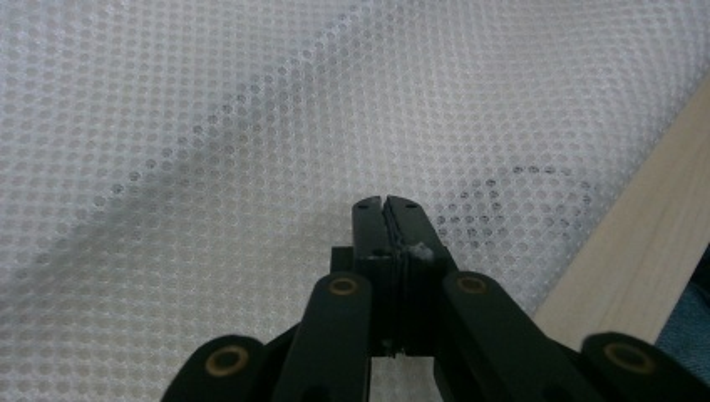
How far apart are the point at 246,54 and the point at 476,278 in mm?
125

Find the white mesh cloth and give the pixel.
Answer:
(210,126)

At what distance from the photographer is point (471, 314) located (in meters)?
0.063

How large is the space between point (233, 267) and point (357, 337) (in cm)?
8.2

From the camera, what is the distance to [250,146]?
138 mm

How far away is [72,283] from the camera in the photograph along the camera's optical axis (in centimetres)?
12.1

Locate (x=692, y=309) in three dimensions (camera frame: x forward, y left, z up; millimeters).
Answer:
(169, -158, -51)

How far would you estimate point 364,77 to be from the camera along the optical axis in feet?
0.493

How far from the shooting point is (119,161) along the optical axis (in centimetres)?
13.2

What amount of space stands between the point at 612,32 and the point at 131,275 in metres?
0.210

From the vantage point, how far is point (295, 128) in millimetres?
142

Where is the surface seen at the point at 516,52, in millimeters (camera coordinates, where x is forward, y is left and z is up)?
(155, -69, 64)

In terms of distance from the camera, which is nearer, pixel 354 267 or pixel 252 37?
pixel 354 267

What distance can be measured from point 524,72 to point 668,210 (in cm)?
7.4

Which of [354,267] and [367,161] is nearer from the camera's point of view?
[354,267]

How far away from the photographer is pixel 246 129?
139 mm

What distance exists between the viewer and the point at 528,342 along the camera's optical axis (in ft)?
0.182
